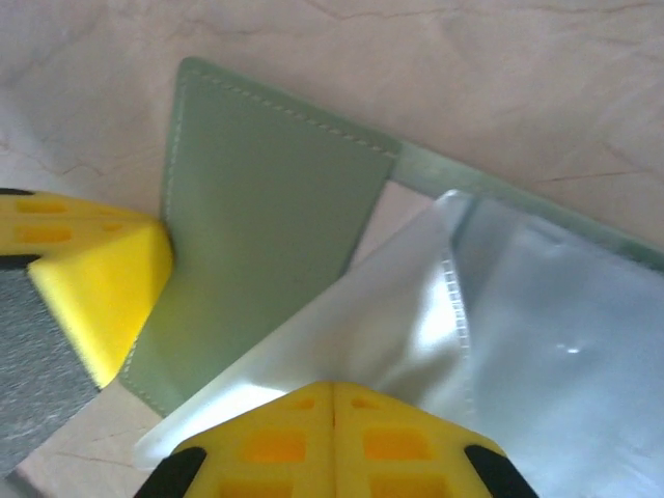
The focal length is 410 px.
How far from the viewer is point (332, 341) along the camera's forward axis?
0.312 feet

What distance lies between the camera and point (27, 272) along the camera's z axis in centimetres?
7.4

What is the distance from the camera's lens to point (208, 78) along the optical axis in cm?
10.4

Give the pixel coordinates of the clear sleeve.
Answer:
[519, 311]

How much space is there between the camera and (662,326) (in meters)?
0.07

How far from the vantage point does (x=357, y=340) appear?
3.63 inches

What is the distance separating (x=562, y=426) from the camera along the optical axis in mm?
78

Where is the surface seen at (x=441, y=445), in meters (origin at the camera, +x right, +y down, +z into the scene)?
(0.018, 0.031, 0.064)

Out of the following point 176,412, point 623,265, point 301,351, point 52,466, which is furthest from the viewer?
point 52,466

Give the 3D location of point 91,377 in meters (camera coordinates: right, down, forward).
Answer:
(-0.053, 0.028, 0.090)

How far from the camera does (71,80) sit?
12.6 centimetres

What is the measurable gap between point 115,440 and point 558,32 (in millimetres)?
181

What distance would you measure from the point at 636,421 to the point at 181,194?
0.378 ft

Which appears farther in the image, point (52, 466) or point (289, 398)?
point (52, 466)

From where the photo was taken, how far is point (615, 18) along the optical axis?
0.07 meters

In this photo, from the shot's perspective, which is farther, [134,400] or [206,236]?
[134,400]

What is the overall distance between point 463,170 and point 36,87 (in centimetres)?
13.9

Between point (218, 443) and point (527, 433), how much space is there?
60mm
